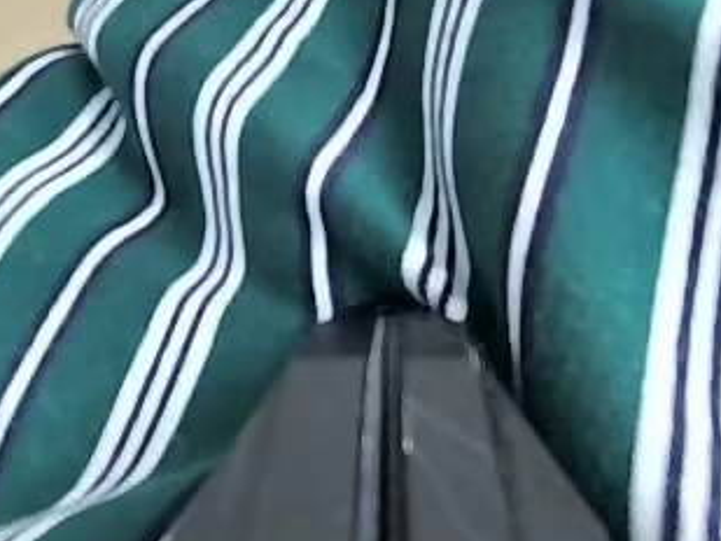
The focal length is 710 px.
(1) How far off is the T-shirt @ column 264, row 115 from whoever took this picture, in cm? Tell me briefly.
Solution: In camera coordinates, the T-shirt @ column 264, row 115 has a depth of 11.3 centimeters.
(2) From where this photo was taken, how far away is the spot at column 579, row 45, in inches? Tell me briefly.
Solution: The spot at column 579, row 45 sits 3.4 inches from the camera.
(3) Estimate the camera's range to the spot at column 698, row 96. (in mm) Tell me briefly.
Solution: The range from the camera to the spot at column 698, row 96 is 83 millimeters.
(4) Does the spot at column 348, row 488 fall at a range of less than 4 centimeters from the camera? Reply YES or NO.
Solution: NO
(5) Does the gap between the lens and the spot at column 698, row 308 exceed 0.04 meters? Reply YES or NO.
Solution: YES
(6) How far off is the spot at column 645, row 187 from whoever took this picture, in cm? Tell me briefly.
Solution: The range from the camera to the spot at column 645, row 187 is 8.1 centimeters.
